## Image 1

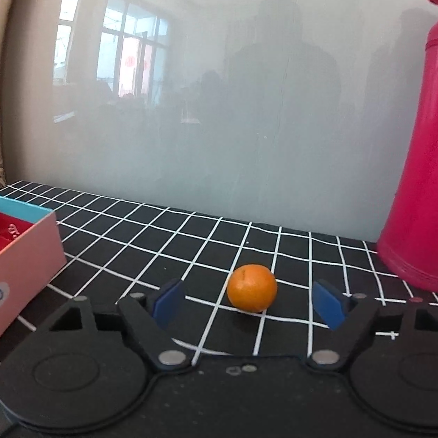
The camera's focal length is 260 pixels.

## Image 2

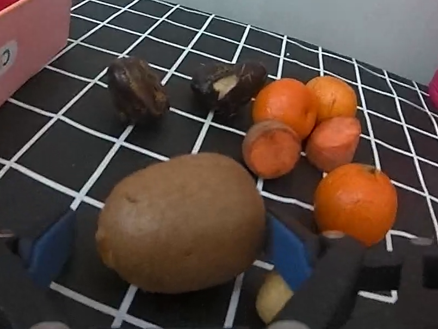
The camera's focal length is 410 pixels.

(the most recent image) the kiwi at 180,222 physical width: 0.058 m.
